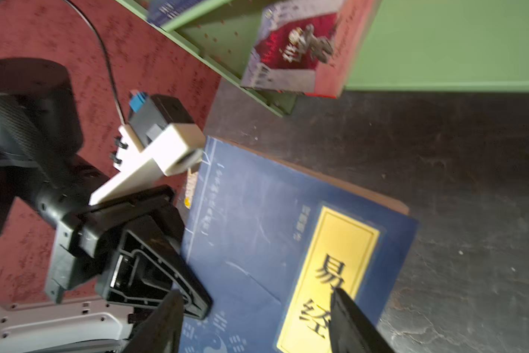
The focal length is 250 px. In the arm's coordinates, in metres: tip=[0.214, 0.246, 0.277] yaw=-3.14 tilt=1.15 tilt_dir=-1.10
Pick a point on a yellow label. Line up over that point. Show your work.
Yellow label: at (342, 245)
Where the gripper would land: (436, 310)
Gap right in the picture ≈ 0.012 m (measured in the arm's xy plane; from this camera angle, the point appears left of the landing spot)
Gap up in the picture ≈ 0.028 m
Picture right, in the arm's axes = (cos(yaw), sin(yaw)) = (cos(-3.14), sin(-3.14)) = (-1.000, -0.002)
Picture up, in the arm's axes = (-sin(yaw), cos(yaw)) = (0.002, -1.000)
Move = gap right · picture right + gap up · picture up = 0.012 · (-1.000, -0.002) + 0.028 · (0.002, -1.000) = (-0.012, -0.028) m
New position = tip + move = (0.214, 0.246) + (-0.012, -0.028) = (0.202, 0.218) m
Distance to move = √((-0.012)² + (-0.028)²) = 0.030 m
Already lined up (within 0.02 m)? 0.030 ≥ 0.02, so no
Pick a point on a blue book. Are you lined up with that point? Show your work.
Blue book: at (290, 234)
Where the gripper would land: (436, 310)
Gap right in the picture ≈ -0.013 m
Gap up in the picture ≈ 0.035 m
Picture right, in the arm's axes = (cos(yaw), sin(yaw)) = (cos(-3.14), sin(-3.14)) = (-1.000, -0.002)
Picture up, in the arm's axes = (-sin(yaw), cos(yaw)) = (0.002, -1.000)
Move = gap right · picture right + gap up · picture up = -0.013 · (-1.000, -0.002) + 0.035 · (0.002, -1.000) = (0.013, -0.035) m
New position = tip + move = (0.214, 0.246) + (0.013, -0.035) = (0.227, 0.211) m
Distance to move = √(0.013² + (-0.035)²) = 0.037 m
Lined up (within 0.02 m)? 0.037 ≥ 0.02, so no
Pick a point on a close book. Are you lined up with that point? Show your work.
Close book: at (314, 27)
Where the gripper would land: (436, 310)
Gap right in the picture ≈ -0.018 m
Gap up in the picture ≈ 0.301 m
Picture right, in the arm's axes = (cos(yaw), sin(yaw)) = (cos(-3.14), sin(-3.14)) = (-1.000, -0.002)
Picture up, in the arm's axes = (-sin(yaw), cos(yaw)) = (0.002, -1.000)
Move = gap right · picture right + gap up · picture up = -0.018 · (-1.000, -0.002) + 0.301 · (0.002, -1.000) = (0.019, -0.301) m
New position = tip + move = (0.214, 0.246) + (0.019, -0.301) = (0.233, -0.055) m
Distance to move = √(0.019² + (-0.301)²) = 0.302 m
Lined up (within 0.02 m)? 0.302 ≥ 0.02, so no
